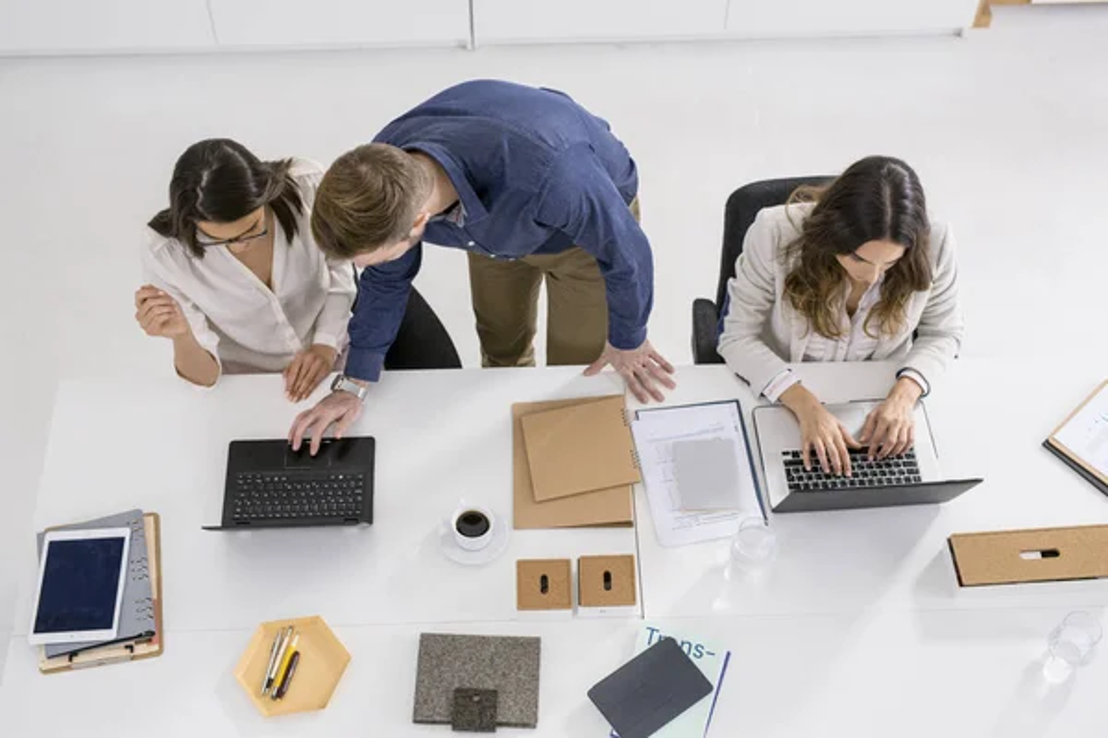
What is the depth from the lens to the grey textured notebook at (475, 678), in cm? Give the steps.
Edges: (414, 681), (539, 681)
Actual size parallel to the image plane ≈ 21.6 cm
Apparent size = 539 - 414 = 125 px
Focal length ≈ 1020 px
Distance = focal length · actual size / apparent size = 1020 · 21.6 / 125 = 176.3 cm
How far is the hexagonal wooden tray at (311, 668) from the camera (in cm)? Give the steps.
Edges: (235, 665), (348, 665)
Actual size parallel to the image plane ≈ 19.7 cm
Apparent size = 348 - 235 = 113 px
Distance = focal length · actual size / apparent size = 1020 · 19.7 / 113 = 177.8 cm
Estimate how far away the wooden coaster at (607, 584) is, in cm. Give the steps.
Edges: (577, 582), (636, 582)
Actual size parallel to the image plane ≈ 10.7 cm
Apparent size = 636 - 577 = 59 px
Distance = focal length · actual size / apparent size = 1020 · 10.7 / 59 = 185.0 cm
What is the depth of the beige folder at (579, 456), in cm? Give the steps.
Edges: (526, 460), (631, 438)
Actual size parallel to the image plane ≈ 21.2 cm
Apparent size = √((631 - 526)² + (460 - 438)²) = 107 px
Distance = focal length · actual size / apparent size = 1020 · 21.2 / 107 = 202.1 cm
